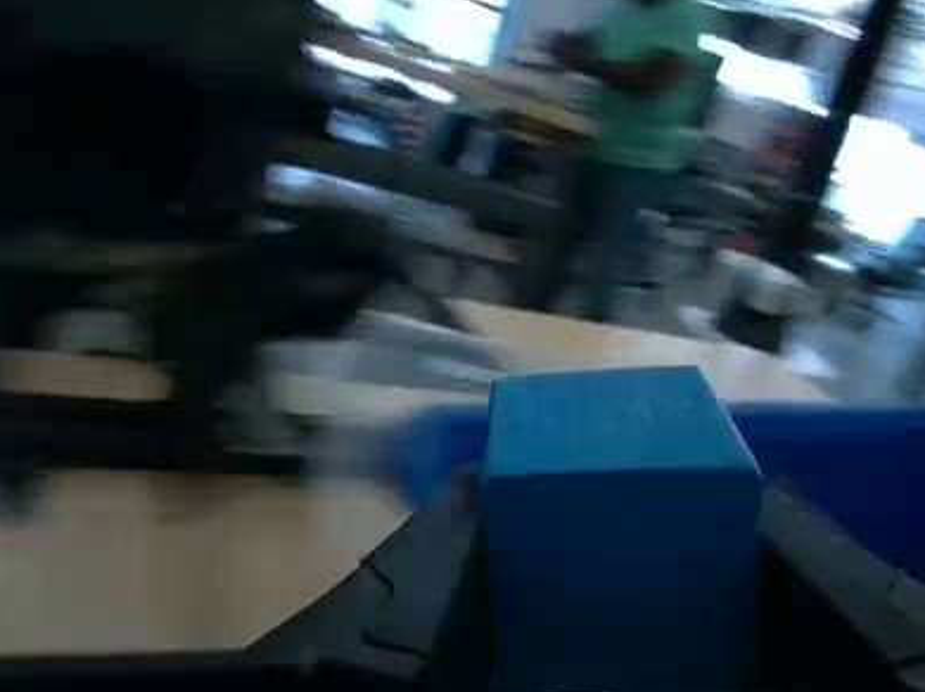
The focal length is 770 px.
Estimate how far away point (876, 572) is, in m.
0.074
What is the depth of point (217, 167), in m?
0.216
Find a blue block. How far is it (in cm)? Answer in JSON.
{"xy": [624, 484], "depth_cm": 8.5}
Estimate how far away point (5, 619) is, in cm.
43.0
